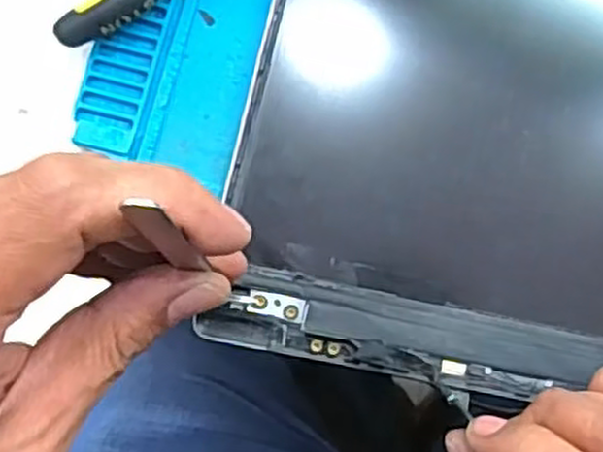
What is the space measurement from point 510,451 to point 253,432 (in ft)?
0.876

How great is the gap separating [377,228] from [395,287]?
0.023 meters

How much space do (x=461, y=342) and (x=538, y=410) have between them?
0.153 ft

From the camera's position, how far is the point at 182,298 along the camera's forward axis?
0.222 m

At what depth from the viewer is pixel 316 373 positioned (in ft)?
1.648

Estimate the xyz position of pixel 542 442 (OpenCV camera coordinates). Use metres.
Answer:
(0.072, 0.065, 0.214)

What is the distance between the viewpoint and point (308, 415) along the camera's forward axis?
475 millimetres

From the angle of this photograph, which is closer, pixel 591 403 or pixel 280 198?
pixel 591 403

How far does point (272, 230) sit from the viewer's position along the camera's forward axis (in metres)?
0.281

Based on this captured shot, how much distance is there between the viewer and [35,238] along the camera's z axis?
175 mm

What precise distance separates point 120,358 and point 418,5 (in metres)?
0.630

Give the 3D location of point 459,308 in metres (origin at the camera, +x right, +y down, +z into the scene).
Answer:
(0.060, 0.031, 0.272)

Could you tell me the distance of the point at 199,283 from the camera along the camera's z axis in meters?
0.222

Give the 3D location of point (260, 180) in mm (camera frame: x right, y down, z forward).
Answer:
(-13, -17, 283)

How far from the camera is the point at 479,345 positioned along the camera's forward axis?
27.1 cm

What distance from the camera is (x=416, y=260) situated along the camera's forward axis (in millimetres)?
275

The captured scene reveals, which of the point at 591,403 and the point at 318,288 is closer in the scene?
the point at 591,403

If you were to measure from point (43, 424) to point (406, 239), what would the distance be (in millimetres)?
132

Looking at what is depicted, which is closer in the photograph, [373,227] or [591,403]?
[591,403]

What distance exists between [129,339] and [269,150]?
0.095 m

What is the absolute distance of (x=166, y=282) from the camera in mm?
220
